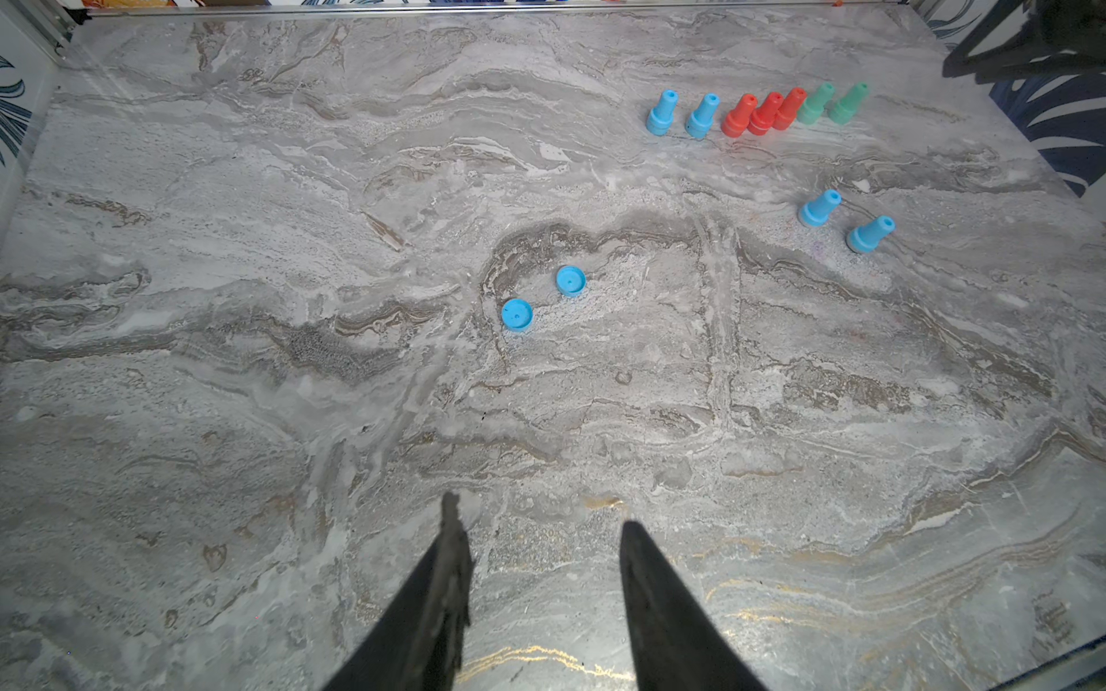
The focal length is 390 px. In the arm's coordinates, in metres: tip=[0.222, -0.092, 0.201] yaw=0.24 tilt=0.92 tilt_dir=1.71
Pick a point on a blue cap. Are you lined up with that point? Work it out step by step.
Blue cap: pixel (516, 312)
Spot straight below the gripper: (510, 530)
Gap right in the image ≈ 0.001 m
Gap up in the image ≈ 0.154 m
Image right, in the arm's axes = (cos(yaw), sin(yaw)) = (cos(0.24), sin(0.24)) = (0.971, 0.238)
Image up, in the arm's axes = (-sin(yaw), cos(yaw)) = (-0.238, 0.971)
Move = gap right × image right + gap up × image up = 0.001 × (0.971, 0.238) + 0.154 × (-0.238, 0.971) = (-0.036, 0.150) m
Target = tip + move = (0.222, -0.092) + (-0.036, 0.150) = (0.186, 0.058) m
Distance to move = √((-0.036)² + 0.150²) = 0.154 m
Lined up (within 0.02 m)? 0.154 ≥ 0.02, so no
